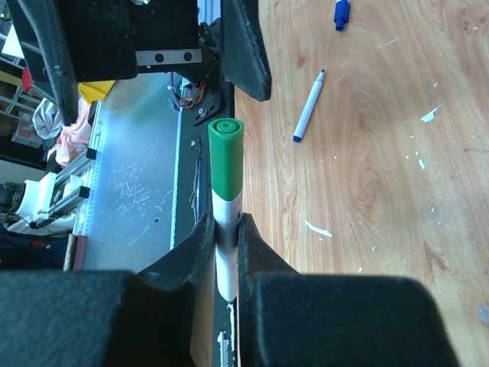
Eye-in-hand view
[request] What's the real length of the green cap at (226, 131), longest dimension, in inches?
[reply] close to 1.2 in
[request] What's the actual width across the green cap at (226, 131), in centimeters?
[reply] 1.2 cm, roughly.
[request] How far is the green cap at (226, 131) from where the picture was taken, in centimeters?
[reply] It's roughly 9.9 cm from the lens.
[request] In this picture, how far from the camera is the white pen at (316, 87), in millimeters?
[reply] The white pen at (316, 87) sits about 330 mm away.
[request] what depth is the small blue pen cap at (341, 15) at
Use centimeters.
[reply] About 32.6 cm.
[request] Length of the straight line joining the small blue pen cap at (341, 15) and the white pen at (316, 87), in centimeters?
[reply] 8.4 cm
